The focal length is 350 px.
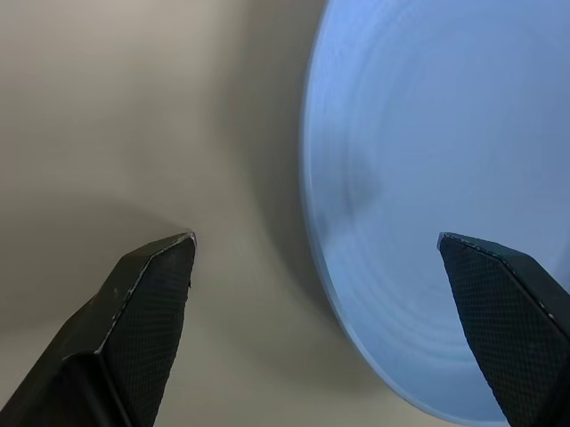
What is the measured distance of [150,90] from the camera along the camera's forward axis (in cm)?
9.6

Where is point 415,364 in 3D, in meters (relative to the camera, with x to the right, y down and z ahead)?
(0.049, 0.056, 0.131)

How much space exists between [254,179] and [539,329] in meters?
0.080

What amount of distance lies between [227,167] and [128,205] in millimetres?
30

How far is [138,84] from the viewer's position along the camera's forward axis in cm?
9.5

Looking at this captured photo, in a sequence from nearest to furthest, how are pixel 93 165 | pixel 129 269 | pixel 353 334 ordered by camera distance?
1. pixel 129 269
2. pixel 93 165
3. pixel 353 334

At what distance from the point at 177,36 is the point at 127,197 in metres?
0.047

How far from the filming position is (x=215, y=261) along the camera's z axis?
0.108 meters

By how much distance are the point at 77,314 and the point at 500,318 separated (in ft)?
0.279

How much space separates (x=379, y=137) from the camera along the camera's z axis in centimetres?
11.8

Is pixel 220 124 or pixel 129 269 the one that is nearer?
pixel 129 269

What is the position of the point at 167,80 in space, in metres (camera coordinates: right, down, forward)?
(-0.033, -0.039, 0.098)

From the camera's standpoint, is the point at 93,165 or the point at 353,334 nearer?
the point at 93,165

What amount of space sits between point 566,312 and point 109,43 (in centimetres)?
11.9

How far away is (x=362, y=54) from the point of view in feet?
0.360

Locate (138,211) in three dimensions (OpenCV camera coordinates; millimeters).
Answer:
(-41, -2, 99)

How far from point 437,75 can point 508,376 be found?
0.330 ft

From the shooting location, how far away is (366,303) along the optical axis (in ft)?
0.406

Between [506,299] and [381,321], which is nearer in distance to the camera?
[506,299]

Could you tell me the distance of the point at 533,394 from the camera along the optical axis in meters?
0.065

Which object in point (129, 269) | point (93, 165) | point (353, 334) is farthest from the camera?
point (353, 334)

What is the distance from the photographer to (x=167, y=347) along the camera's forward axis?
8.0cm

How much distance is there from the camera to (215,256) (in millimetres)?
108
